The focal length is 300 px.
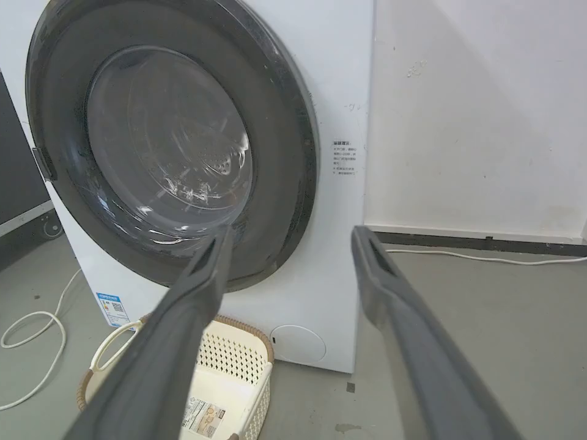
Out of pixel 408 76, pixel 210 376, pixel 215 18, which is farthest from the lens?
pixel 408 76

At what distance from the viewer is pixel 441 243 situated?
3.330 feet

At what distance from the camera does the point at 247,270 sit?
1.594 ft

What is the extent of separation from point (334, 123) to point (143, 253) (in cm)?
41.0

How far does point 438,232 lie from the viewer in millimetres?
1001

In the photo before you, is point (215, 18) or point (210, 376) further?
point (210, 376)

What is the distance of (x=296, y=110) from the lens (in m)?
0.350

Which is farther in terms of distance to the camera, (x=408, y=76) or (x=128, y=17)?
(x=408, y=76)

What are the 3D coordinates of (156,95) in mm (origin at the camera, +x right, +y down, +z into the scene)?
(-215, -195, 456)

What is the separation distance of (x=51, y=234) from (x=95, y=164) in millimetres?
1027

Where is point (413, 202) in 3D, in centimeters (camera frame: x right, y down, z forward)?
(38.9, -5.6, 98.2)

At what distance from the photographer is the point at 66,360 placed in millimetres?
696

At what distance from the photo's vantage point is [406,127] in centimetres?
88.3

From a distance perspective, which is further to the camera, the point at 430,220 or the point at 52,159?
the point at 430,220

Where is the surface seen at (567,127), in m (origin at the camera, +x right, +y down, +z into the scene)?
(0.735, -0.249, 0.793)

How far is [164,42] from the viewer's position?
1.229 ft

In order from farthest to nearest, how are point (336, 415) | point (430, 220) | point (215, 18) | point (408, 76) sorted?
point (430, 220)
point (408, 76)
point (336, 415)
point (215, 18)

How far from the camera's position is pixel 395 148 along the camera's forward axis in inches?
36.07

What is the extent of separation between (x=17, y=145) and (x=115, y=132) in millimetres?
894

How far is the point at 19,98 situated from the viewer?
48.5 centimetres

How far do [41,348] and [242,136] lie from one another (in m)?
0.795

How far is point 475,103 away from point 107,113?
881 mm

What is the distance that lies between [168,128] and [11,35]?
0.287 meters
